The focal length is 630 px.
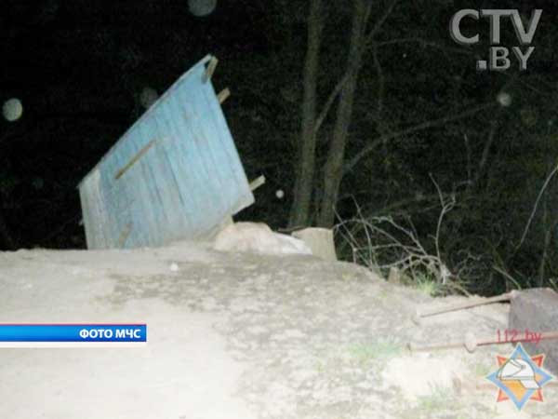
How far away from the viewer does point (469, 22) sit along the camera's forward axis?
12.8 metres

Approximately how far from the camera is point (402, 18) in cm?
1330

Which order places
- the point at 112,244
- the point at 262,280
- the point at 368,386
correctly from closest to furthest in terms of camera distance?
1. the point at 368,386
2. the point at 262,280
3. the point at 112,244

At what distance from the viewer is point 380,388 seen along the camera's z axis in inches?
125

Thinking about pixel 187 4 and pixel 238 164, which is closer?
pixel 238 164

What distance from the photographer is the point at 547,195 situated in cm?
1168

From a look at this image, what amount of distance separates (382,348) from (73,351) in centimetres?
177

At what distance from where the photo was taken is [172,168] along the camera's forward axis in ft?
25.1

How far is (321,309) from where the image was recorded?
4348 mm

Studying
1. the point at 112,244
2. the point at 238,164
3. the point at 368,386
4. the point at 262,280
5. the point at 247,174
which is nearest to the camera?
the point at 368,386

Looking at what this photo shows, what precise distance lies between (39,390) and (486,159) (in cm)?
1368

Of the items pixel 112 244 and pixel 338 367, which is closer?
pixel 338 367

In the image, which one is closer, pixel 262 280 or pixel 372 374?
pixel 372 374

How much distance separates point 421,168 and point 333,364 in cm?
1212

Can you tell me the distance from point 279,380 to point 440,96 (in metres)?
11.8

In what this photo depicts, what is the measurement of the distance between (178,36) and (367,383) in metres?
13.7

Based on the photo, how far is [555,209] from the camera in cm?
1195

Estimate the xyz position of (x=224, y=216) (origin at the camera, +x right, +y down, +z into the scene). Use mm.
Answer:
(-593, 76, 6898)

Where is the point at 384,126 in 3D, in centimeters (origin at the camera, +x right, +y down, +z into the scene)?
(226, -179, 1358)

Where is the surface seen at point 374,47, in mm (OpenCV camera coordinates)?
(2032, -3439, 13492)

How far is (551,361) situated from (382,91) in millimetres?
11157

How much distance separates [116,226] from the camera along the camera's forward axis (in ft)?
28.4

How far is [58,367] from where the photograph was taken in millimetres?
3449
